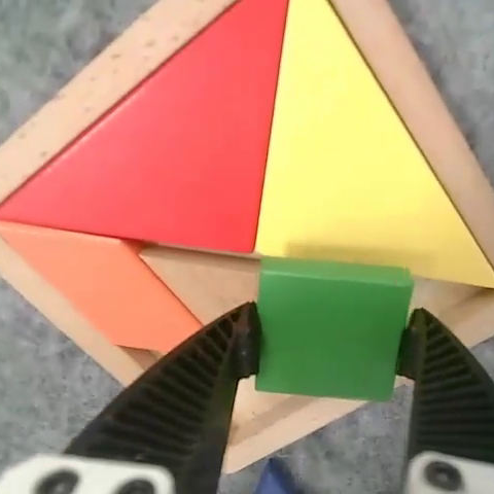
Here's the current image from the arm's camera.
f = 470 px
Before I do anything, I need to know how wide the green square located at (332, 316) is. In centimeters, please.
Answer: 3.5
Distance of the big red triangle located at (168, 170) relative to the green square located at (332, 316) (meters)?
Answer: 0.058
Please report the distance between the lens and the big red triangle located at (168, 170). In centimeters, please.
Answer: 12.5
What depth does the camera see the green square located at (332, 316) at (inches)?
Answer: 4.6
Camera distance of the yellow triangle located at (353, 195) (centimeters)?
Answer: 12.8
